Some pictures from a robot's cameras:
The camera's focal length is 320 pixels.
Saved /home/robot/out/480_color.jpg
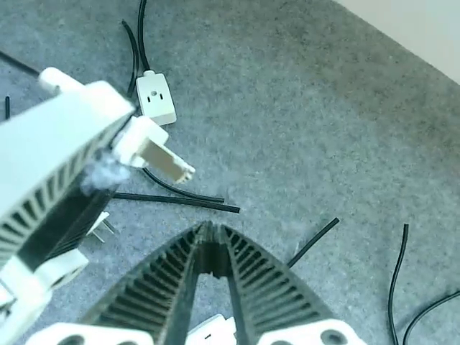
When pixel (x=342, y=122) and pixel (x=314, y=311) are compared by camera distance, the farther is pixel (x=342, y=122).
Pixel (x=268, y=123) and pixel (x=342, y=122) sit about 77 millimeters from each other.
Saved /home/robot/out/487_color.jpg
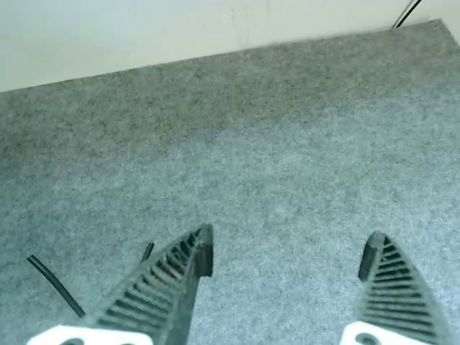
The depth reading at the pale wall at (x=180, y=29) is 348 millimeters.
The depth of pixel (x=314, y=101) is 374 millimeters.
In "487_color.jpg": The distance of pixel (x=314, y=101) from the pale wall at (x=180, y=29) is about 167 millimeters.
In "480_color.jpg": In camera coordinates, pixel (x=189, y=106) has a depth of 332 millimeters.
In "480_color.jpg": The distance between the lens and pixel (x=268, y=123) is 334 millimeters.
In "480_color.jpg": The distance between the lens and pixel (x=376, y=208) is 315 millimeters.
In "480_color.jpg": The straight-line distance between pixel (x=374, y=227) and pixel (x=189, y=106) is 217 millimeters.
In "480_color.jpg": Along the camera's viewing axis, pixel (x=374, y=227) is 311 millimeters out.
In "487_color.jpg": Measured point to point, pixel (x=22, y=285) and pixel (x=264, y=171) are 240 millimeters apart.
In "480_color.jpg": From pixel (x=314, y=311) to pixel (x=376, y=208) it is 256 millimeters.
